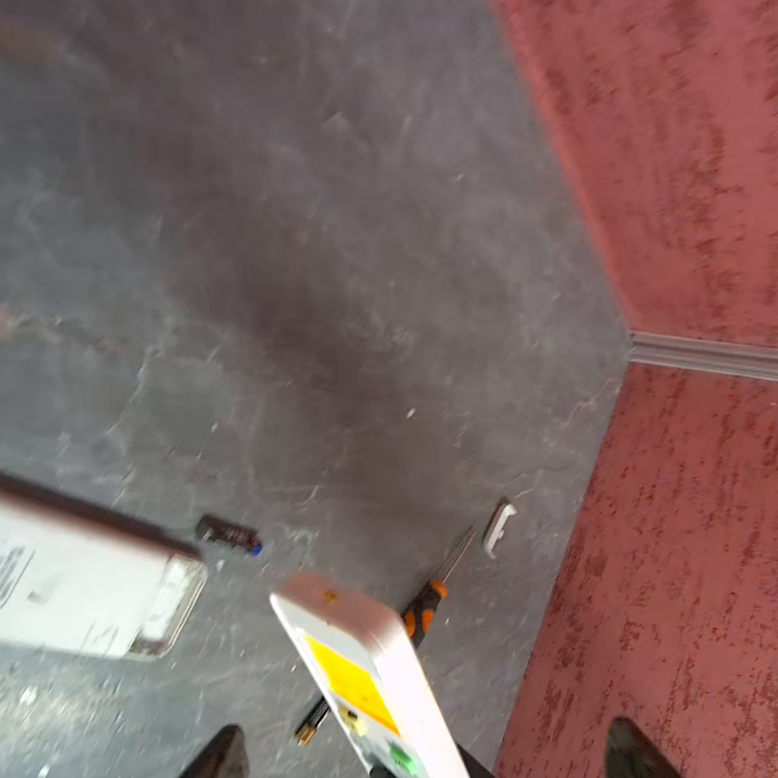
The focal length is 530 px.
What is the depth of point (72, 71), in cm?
21.1
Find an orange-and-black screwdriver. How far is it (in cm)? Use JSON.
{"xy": [425, 607], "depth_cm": 47.9}
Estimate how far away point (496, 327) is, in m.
0.50
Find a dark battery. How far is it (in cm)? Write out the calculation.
Pixel: (227, 533)
Opposite edges: (197, 524), (263, 546)
Size in the image = √((263 - 197)² + (546 - 524)²) = 70 px
Actual size ≈ 4.2 cm
Distance = focal length · actual size / size in the image = 530 · 4.2 / 70 = 31.8 cm
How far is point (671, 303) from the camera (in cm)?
73.5
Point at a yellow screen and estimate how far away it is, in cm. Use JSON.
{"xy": [348, 675], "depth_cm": 15.5}
